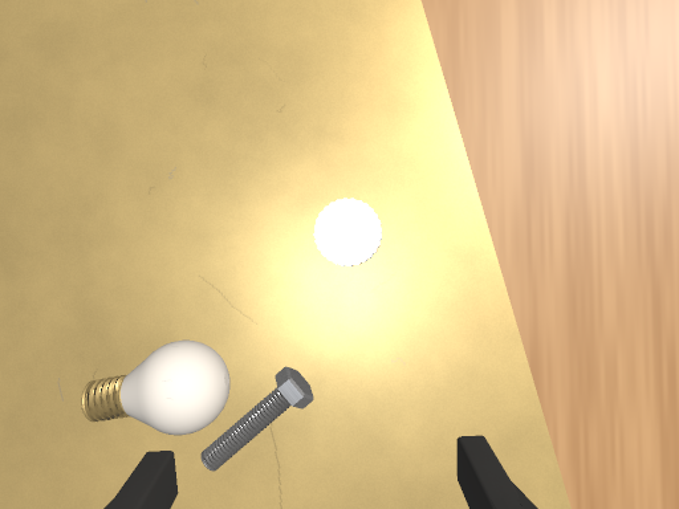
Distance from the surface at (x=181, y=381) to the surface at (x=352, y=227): 0.087 metres
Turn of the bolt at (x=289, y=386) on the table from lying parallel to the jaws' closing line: 38 degrees
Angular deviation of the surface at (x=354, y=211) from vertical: 90 degrees
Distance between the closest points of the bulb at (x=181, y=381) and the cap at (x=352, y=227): 0.058 metres
